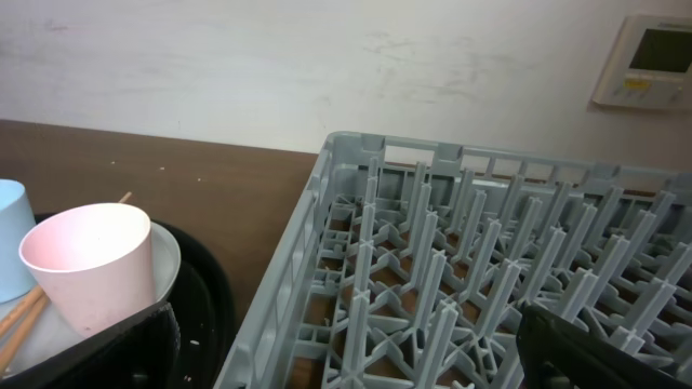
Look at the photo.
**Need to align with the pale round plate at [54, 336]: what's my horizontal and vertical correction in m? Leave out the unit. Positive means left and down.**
0.220, 0.138

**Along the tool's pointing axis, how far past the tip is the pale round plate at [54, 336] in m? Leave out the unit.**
0.122

